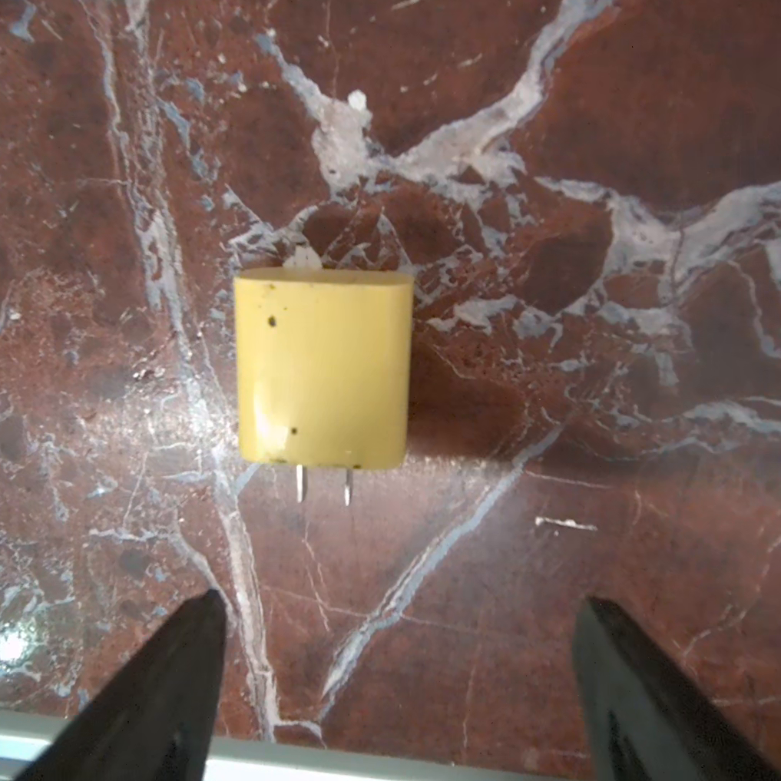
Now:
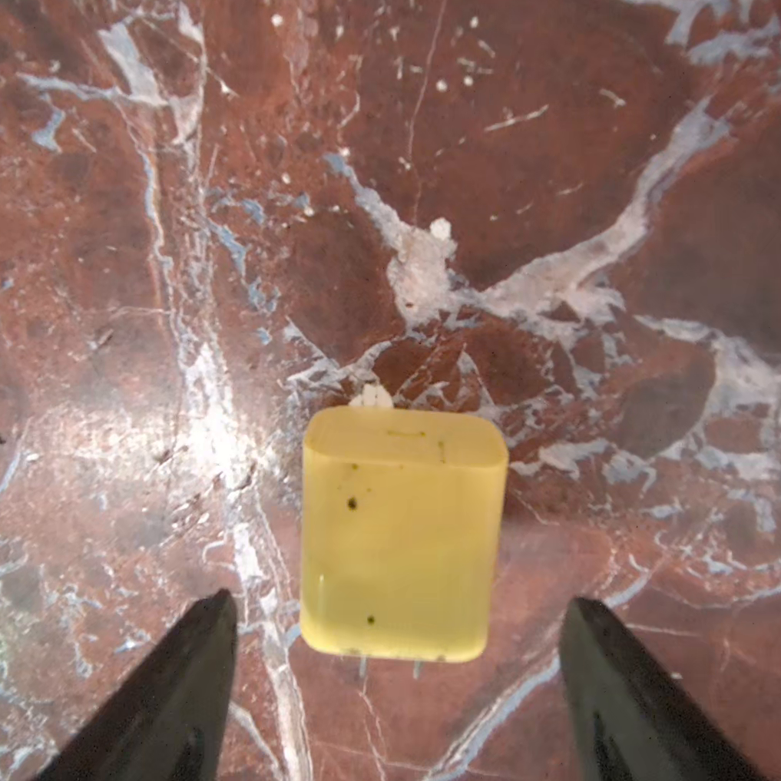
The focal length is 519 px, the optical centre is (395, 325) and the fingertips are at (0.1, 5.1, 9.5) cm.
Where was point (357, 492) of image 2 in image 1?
[275, 310]
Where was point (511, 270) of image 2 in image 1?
[420, 137]
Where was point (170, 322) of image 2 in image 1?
[128, 192]
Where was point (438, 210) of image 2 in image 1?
[354, 83]
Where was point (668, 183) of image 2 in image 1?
[559, 52]
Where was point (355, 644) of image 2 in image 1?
[282, 454]
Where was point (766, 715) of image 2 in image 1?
[679, 569]
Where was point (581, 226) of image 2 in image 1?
[482, 94]
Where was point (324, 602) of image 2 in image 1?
[247, 413]
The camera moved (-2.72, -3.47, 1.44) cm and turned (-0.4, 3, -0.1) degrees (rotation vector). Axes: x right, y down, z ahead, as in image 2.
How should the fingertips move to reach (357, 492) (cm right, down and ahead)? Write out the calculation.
Match in image 1: (275, 310)
Lens distortion: small
Corrected for the turn = (275, 310) rotated by (0.4, -3, 0.1) degrees = (246, 306)
Disparity in y = 306 - 492 = -186 px
Pixels from centre = 306 - 325 = -19 px
Depth = (focal length · move down - pixels from centre · move ahead) / disparity = (519 · (-3.47) - (-19) · 1.44) / (-186) = (-1800.93 - (-27.36)) / (-186) = -1773.57 / (-186) = 9.5 cm
Right of the camera ≈ -0.7 cm
Down from the camera ≈ 2.9 cm
Offset = (right, down, depth) - fingertips = (-0.7, 2.9, 9.5) - (0.1, 5.1, 9.5) = (-0.8, -2.2, 0.0) cm
Between the fingers? no
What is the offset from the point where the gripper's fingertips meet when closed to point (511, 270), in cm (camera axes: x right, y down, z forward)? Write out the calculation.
Match in image 1: (420, 137)
Lens distortion: small
Corrected for the turn = (420, 137) rotated by (0.4, -3, 0.1) degrees = (393, 133)
Disparity in y = 133 - 270 = -137 px
Pixels from centre = 133 - 325 = -192 px
Depth = (focal length · move down - pixels from centre · move ahead) / disparity = (519 · (-3.47) - (-192) · 1.44) / (-137) = (-1800.93 - (-276.48)) / (-137) = -1524.45 / (-137) = 11.1 cm
Right of the camera = (x - centre x) · depth / focal length = (511 - 395) · 11.1 / 519 = 2.5 cm
Down from the camera = (y - centre y) · depth / focal length = (270 - 325) · 11.1 / 519 = -1.2 cm
Offset = (right, down, depth) - fingertips = (2.5, -1.2, 11.1) - (0.1, 5.1, 9.5) = (2.4, -6.3, 1.6) cm
Between the fingers? no
